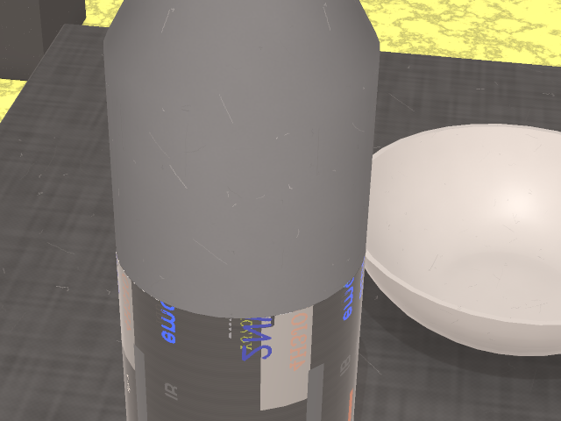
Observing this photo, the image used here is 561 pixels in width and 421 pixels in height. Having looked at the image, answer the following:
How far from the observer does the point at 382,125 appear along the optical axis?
823mm

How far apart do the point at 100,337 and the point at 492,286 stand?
20.7 cm

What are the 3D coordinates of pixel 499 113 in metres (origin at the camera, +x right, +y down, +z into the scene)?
(0.143, -0.063, 0.839)

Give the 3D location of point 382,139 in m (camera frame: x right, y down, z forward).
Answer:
(0.064, -0.045, 0.810)

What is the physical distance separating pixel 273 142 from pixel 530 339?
0.815ft

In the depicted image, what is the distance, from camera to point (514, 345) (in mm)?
593

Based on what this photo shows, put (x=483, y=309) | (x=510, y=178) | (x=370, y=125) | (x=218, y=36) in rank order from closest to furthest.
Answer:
(x=218, y=36) < (x=370, y=125) < (x=483, y=309) < (x=510, y=178)

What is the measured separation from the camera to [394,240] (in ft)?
2.262

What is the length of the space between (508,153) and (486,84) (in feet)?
0.522

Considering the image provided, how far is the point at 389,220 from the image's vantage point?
69.3 centimetres

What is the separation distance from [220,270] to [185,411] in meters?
0.066

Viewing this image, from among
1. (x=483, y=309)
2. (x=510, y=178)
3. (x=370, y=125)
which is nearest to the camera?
(x=370, y=125)

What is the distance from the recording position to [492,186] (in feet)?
2.371

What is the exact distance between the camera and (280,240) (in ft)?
1.317

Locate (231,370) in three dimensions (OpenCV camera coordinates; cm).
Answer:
(-1.6, 5.4, 42.9)

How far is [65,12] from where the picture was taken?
7.572 feet

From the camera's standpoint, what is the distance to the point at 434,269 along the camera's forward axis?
2.264ft

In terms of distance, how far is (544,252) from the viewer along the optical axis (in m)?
0.705

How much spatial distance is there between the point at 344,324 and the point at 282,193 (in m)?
0.071

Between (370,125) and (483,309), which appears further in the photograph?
(483,309)

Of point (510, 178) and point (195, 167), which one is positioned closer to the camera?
point (195, 167)

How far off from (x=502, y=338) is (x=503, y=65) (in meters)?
0.350

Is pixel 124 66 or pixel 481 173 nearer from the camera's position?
pixel 124 66
